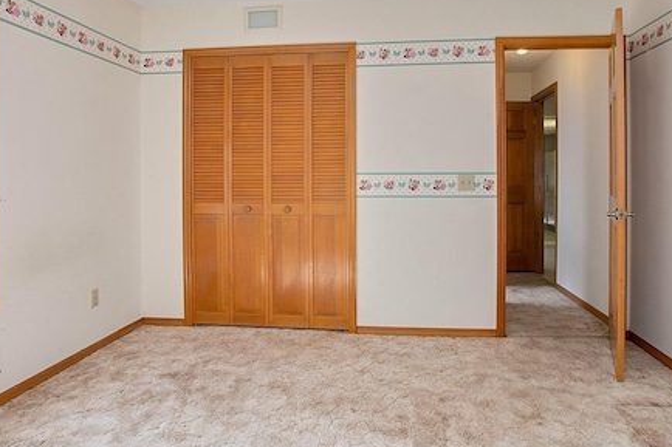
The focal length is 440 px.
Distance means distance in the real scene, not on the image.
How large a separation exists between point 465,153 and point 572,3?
1285mm

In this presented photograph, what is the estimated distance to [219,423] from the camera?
6.99 ft

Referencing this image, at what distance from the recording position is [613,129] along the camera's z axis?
2.48 metres

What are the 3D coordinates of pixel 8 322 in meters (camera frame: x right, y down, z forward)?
(-1.64, 0.49, 2.37)

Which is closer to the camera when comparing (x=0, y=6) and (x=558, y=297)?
(x=0, y=6)

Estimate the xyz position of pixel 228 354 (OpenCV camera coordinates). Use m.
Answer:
(-0.67, 0.82, 2.92)

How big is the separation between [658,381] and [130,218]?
352cm

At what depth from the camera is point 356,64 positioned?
309 cm

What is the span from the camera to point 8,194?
232 cm

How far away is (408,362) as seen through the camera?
2734mm

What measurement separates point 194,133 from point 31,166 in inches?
44.8

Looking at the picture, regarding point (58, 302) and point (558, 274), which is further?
point (558, 274)

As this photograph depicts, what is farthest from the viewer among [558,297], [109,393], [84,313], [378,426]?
[558,297]

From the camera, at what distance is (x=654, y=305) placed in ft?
8.91

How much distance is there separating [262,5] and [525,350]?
119 inches

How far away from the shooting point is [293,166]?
325 centimetres

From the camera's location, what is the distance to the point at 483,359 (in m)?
2.75

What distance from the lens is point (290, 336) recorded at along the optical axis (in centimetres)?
322

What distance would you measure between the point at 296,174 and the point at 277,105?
0.52m

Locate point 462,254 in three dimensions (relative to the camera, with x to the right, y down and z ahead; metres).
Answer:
(0.91, 0.21, 3.13)

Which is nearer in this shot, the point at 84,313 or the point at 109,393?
the point at 109,393

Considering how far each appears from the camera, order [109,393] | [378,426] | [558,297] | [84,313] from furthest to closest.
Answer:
[558,297]
[84,313]
[109,393]
[378,426]

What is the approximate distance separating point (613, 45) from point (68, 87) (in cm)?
327
